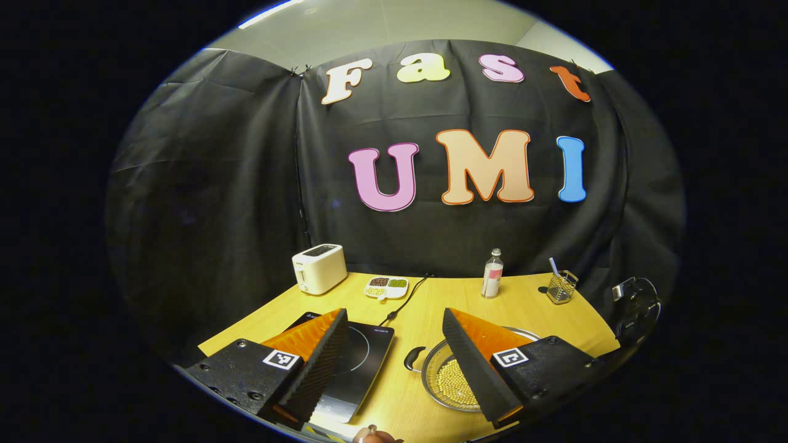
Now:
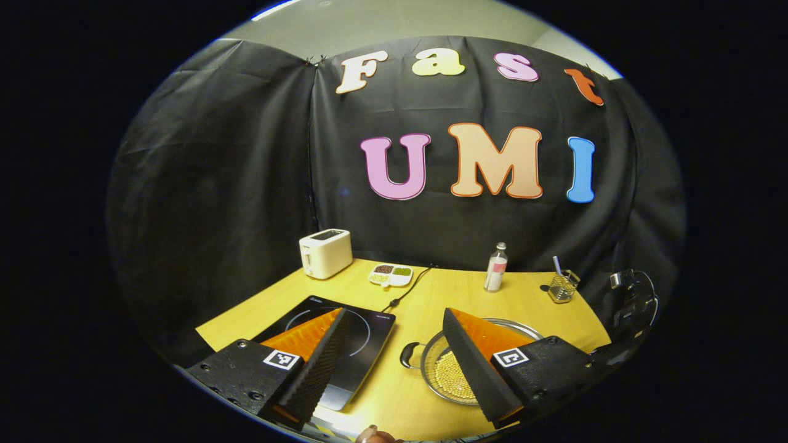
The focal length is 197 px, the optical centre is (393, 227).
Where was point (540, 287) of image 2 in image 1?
[538, 289]
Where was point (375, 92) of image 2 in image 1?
[361, 102]
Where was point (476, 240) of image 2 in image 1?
[470, 247]
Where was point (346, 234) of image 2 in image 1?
[339, 248]
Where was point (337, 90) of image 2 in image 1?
[323, 100]
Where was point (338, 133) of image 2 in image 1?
[325, 146]
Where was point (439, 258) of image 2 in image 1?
[434, 267]
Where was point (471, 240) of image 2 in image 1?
[465, 247]
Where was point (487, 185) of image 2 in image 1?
[478, 191]
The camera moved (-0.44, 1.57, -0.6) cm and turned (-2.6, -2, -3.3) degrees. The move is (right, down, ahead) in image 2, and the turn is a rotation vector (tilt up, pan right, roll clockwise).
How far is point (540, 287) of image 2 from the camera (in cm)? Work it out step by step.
Match in image 1: (538, 289)
Lens distortion: too large to triangulate
Depth ~ 53.6 cm
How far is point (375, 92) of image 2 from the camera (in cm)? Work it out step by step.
Match in image 1: (361, 102)
Lens distortion: too large to triangulate
Depth ~ 66.2 cm
